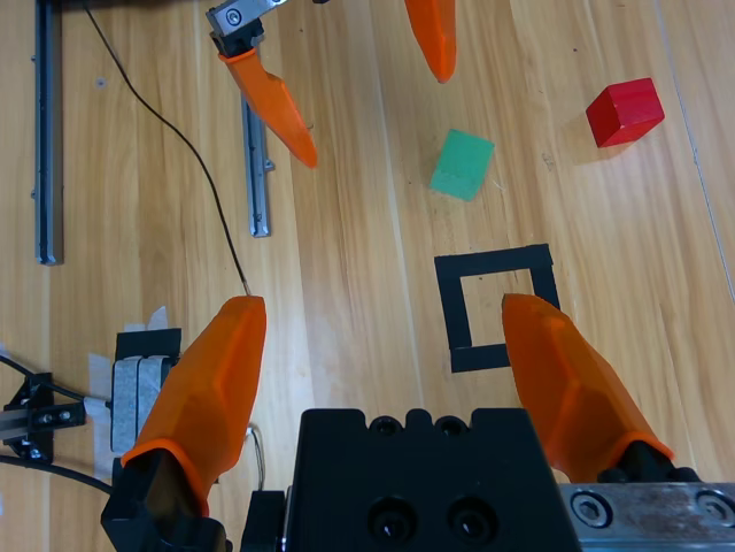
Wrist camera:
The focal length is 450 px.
Q1. Find the depth of the teal-green cube at [465, 155]. (Unit: millimetres)
A1. About 375 mm

Q2. From this photo, how wide is the teal-green cube at [465, 155] (millimetres)?
A2. About 39 mm

